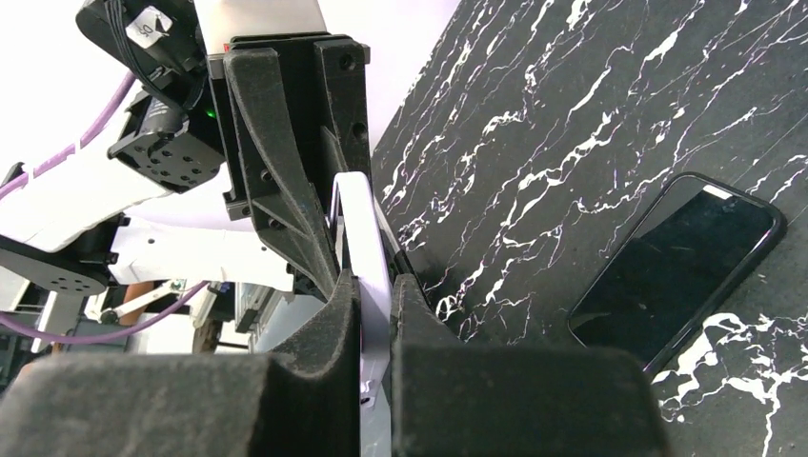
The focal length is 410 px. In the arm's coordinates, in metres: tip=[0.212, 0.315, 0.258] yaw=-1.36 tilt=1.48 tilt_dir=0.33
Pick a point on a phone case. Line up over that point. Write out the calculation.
Phone case: at (680, 340)
Going straight down, the gripper lands at: (682, 367)
Offset right in the picture ≈ 0.008 m
Offset up in the picture ≈ 0.016 m
Picture right, in the arm's axes = (cos(yaw), sin(yaw)) = (cos(-1.36), sin(-1.36)) = (0.209, -0.978)
Picture up, in the arm's axes = (-sin(yaw), cos(yaw)) = (0.978, 0.209)
Move = offset right · picture right + offset up · picture up = 0.008 · (0.209, -0.978) + 0.016 · (0.978, 0.209) = (0.017, -0.004) m
Target = tip + move = (0.212, 0.315) + (0.017, -0.004) = (0.229, 0.311) m
Length of the move = √(0.017² + (-0.004)²) = 0.017 m
Lined up already (within 0.02 m)? 0.017 < 0.02, so yes
